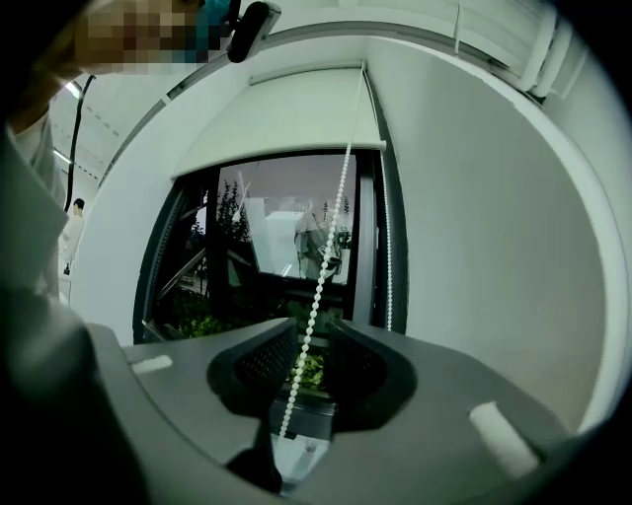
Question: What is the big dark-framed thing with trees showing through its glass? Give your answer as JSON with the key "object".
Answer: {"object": "window"}

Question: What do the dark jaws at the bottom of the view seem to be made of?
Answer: Black plastic or rubber

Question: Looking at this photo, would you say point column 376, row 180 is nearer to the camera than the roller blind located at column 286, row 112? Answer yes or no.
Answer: Yes.

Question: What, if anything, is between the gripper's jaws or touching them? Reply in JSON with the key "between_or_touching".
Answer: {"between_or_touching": "a white beaded cord"}

